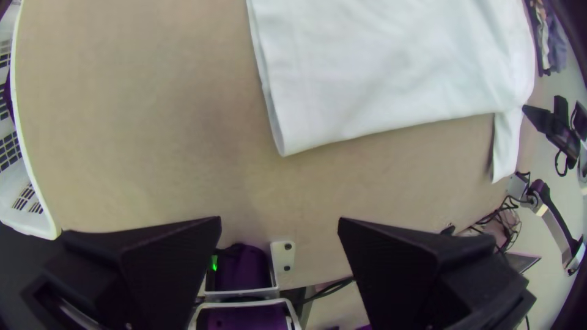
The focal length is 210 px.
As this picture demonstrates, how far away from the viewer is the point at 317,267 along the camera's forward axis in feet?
0.803

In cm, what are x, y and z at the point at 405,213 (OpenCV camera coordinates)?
(15.8, 5.6, 22.7)

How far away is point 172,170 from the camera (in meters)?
0.155

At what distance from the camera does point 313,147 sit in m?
0.162

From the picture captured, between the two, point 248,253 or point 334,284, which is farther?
point 334,284

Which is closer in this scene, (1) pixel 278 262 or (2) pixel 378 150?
(2) pixel 378 150

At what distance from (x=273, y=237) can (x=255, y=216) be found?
0.034 meters

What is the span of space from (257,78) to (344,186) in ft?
0.399

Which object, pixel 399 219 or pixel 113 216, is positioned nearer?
pixel 113 216

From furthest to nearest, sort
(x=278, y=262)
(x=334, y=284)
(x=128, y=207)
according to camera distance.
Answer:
(x=334, y=284) → (x=278, y=262) → (x=128, y=207)

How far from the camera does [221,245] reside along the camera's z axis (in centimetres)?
20.1

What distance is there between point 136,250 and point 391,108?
181 millimetres

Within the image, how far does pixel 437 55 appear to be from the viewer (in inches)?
5.08

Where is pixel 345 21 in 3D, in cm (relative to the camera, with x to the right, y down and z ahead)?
(4.7, -10.3, 11.6)

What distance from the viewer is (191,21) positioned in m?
0.106

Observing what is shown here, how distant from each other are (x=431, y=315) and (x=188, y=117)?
16.9 centimetres

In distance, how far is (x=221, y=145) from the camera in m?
0.152

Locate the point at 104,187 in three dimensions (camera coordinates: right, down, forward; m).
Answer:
(-0.166, 0.018, 0.150)

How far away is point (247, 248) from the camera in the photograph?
0.659 feet

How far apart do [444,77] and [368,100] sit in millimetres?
94

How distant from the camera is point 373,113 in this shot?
0.149 metres

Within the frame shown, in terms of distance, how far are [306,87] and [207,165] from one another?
3.69 inches

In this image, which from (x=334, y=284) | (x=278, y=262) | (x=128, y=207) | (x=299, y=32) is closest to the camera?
(x=299, y=32)
